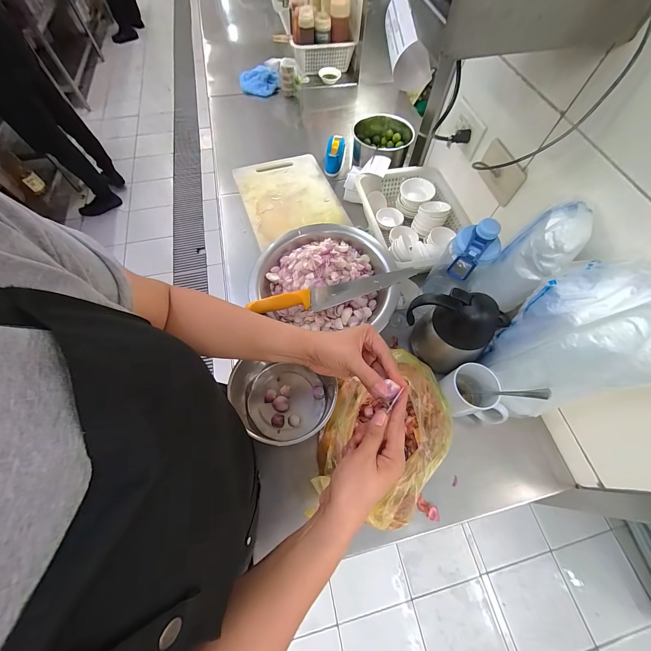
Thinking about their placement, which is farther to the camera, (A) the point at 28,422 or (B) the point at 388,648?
(B) the point at 388,648

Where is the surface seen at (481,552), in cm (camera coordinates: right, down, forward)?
(66.0, 95.6, 117.9)

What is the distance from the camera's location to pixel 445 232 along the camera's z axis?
0.676 meters

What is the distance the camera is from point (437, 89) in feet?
2.312

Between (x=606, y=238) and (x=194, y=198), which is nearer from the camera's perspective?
(x=606, y=238)

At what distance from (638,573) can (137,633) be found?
1.787 metres

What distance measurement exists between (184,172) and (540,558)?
3084 mm

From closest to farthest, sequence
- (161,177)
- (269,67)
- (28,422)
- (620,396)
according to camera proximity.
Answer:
(28,422), (620,396), (269,67), (161,177)

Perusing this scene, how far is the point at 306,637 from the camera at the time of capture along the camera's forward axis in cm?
103.4

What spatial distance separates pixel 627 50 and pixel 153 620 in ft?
2.367

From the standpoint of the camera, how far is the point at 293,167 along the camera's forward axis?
0.865 m

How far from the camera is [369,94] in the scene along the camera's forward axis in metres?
1.111

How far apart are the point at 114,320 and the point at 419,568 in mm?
1438

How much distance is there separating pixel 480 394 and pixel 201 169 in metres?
2.447

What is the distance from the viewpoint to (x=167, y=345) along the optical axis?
0.253 meters

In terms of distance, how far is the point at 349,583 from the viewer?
3.743ft

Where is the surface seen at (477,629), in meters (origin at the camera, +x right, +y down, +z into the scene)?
(0.572, 1.147, 1.053)

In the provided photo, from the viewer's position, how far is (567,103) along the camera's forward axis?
418 mm

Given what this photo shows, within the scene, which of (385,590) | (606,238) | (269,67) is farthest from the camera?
(385,590)

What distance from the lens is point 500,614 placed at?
3.507 ft

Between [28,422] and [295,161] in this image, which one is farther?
[295,161]

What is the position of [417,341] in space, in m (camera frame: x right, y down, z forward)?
(0.199, 0.035, 0.603)

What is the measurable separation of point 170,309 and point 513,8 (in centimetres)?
50.5
